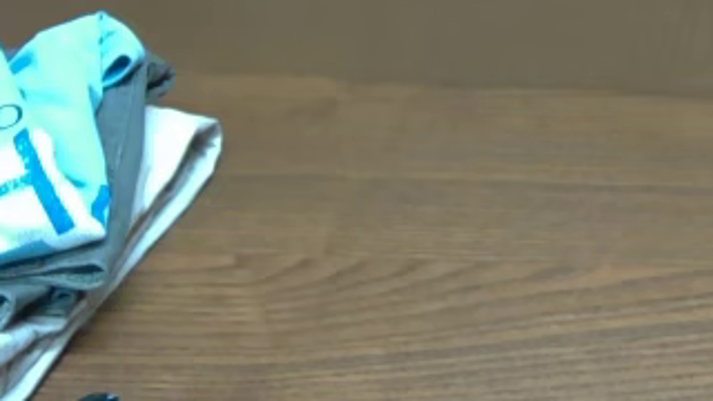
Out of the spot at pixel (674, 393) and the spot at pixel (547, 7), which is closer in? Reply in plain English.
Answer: Between the spot at pixel (674, 393) and the spot at pixel (547, 7), the one more in the foreground is the spot at pixel (674, 393).
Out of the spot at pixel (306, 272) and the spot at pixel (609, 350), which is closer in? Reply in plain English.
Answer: Between the spot at pixel (306, 272) and the spot at pixel (609, 350), the one more in the foreground is the spot at pixel (609, 350).
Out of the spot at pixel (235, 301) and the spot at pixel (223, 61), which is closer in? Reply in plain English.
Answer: Between the spot at pixel (235, 301) and the spot at pixel (223, 61), the one more in the foreground is the spot at pixel (235, 301).
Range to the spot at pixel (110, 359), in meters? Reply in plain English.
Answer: The spot at pixel (110, 359) has a depth from the camera of 0.346 m.
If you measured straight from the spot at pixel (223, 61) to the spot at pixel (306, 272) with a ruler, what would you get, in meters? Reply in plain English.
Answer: The spot at pixel (306, 272) lies at a distance from the spot at pixel (223, 61) of about 0.281 m.
